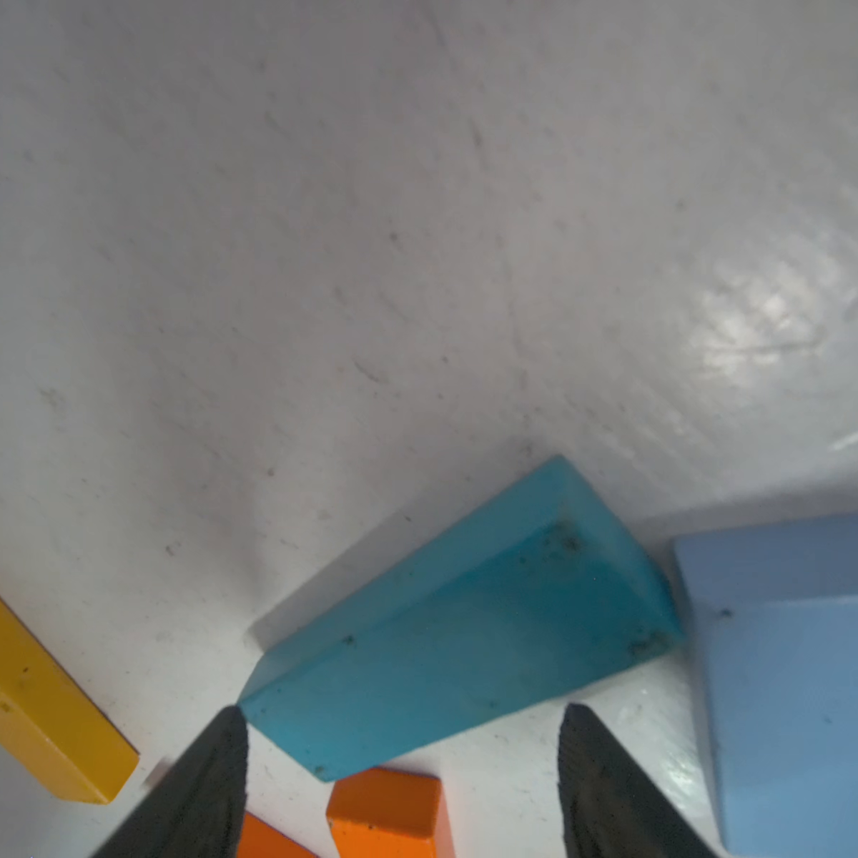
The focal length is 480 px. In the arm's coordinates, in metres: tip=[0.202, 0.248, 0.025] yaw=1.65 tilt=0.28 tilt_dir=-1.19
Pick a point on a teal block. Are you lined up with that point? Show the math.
Teal block: pixel (462, 616)
Spot straight below the gripper: (397, 703)
Gap right in the picture ≈ 0.010 m
Gap up in the picture ≈ 0.027 m
Picture right, in the arm's axes = (cos(yaw), sin(yaw)) = (cos(1.65), sin(1.65)) = (-0.079, 0.997)
Picture up, in the arm's axes = (-sin(yaw), cos(yaw)) = (-0.997, -0.079)
Move = gap right * picture right + gap up * picture up = 0.010 * (-0.079, 0.997) + 0.027 * (-0.997, -0.079) = (-0.028, 0.008) m
Goal = tip + move = (0.202, 0.248) + (-0.028, 0.008) = (0.174, 0.256) m
Length of the move = sqrt((-0.028)^2 + 0.008^2) = 0.029 m
Lined up (within 0.02 m)? 0.029 >= 0.02, so no
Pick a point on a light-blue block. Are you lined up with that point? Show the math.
Light-blue block: pixel (825, 668)
Spot straight below the gripper: (397, 703)
Gap right in the picture ≈ 0.060 m
Gap up in the picture ≈ 0.033 m
Picture right, in the arm's axes = (cos(yaw), sin(yaw)) = (cos(1.65), sin(1.65)) = (-0.079, 0.997)
Picture up, in the arm's axes = (-sin(yaw), cos(yaw)) = (-0.997, -0.079)
Move = gap right * picture right + gap up * picture up = 0.060 * (-0.079, 0.997) + 0.033 * (-0.997, -0.079) = (-0.038, 0.057) m
Goal = tip + move = (0.202, 0.248) + (-0.038, 0.057) = (0.164, 0.305) m
Length of the move = sqrt((-0.038)^2 + 0.057^2) = 0.069 m
Lined up (within 0.02 m)? 0.069 >= 0.02, so no
